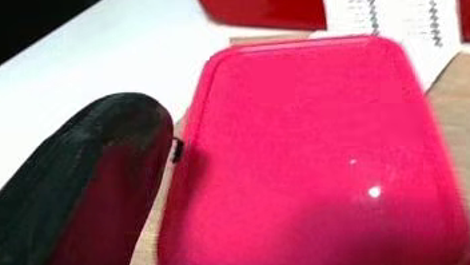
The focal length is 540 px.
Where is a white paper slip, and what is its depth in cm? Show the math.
Location: (393, 6)
Edges: (326, 29), (460, 18)
Size in the image = sqrt((460 - 326)^2 + (29 - 18)^2) = 134 px
Physical size: about 7.3 cm
Distance = focal length * physical size / size in the image = 540 * 7.3 / 134 = 29.4 cm
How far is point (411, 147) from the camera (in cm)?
12.1
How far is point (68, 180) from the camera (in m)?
0.07
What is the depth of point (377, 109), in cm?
13.3
